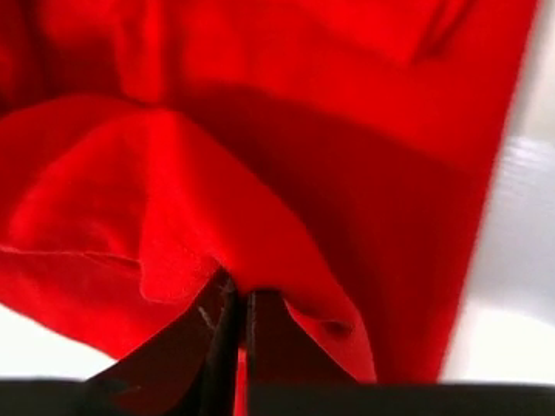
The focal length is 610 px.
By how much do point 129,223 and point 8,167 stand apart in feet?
0.140

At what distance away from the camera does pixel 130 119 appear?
0.605 feet

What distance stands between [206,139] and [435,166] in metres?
0.066

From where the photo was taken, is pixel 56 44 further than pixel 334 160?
Yes

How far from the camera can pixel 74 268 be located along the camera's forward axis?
231 mm

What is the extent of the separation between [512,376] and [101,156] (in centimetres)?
14.6

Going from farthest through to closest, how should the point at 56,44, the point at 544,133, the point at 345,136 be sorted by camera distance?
the point at 56,44 → the point at 345,136 → the point at 544,133

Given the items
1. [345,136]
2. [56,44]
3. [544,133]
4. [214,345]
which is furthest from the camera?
[56,44]

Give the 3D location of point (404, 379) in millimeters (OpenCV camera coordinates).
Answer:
(42, 58, 205)

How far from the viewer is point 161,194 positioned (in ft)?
0.600

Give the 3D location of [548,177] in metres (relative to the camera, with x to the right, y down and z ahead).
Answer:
(0.067, -0.008, 0.150)

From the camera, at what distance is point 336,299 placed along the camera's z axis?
0.152 metres

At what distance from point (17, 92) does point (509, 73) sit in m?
0.157

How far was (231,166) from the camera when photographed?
0.572 ft

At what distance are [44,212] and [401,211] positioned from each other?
112 millimetres

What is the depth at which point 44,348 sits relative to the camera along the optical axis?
0.349 metres

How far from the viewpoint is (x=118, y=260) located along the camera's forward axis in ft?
0.689

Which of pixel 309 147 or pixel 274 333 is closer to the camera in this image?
pixel 274 333

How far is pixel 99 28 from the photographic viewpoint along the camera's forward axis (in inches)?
7.44

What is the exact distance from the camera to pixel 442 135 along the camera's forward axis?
158 millimetres

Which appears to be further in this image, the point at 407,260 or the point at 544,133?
the point at 407,260

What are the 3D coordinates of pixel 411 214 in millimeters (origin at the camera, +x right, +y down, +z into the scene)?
(38, 2, 175)
